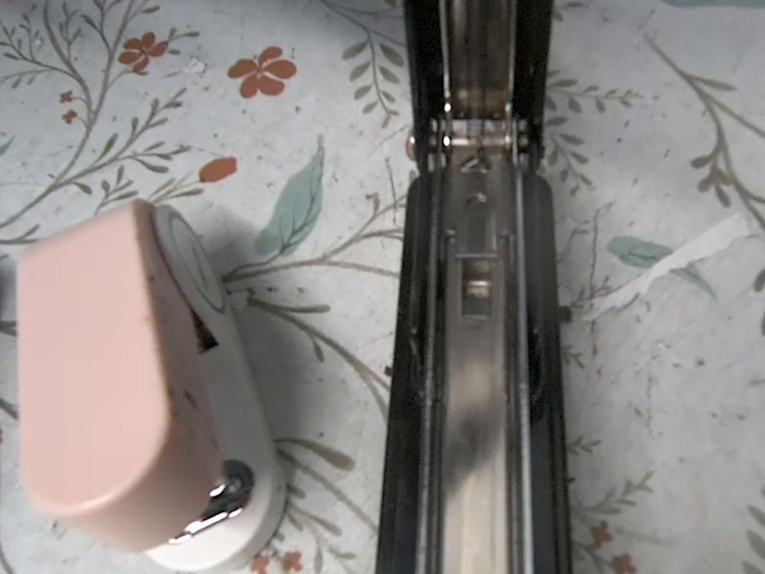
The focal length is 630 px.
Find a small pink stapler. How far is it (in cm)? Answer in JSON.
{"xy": [129, 396], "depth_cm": 9.0}
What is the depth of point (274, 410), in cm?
13.0
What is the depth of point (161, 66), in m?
0.167
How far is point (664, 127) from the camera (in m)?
0.147
